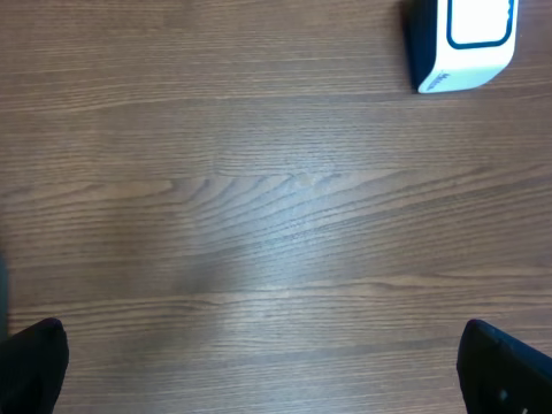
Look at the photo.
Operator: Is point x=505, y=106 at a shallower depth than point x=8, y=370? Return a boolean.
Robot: false
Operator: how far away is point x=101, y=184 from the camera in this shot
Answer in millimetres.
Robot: 387
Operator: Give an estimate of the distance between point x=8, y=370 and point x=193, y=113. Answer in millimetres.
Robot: 366
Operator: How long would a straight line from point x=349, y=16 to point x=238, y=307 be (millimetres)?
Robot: 359
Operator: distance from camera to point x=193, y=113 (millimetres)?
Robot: 408
